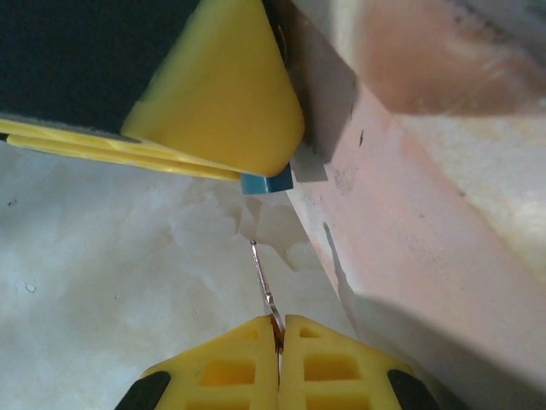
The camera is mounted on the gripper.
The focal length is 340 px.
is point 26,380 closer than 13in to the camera yes
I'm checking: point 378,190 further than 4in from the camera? no
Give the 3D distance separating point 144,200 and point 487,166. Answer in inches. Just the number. 6.8
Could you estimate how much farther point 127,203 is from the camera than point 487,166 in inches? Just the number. 5.7
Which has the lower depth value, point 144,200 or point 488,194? point 488,194
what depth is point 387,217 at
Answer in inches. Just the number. 2.5
